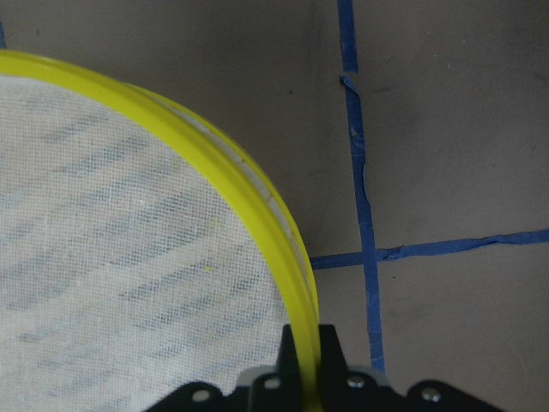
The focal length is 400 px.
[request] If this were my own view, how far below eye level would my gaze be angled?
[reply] 80°
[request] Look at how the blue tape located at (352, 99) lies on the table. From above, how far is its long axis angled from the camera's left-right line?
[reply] 82°
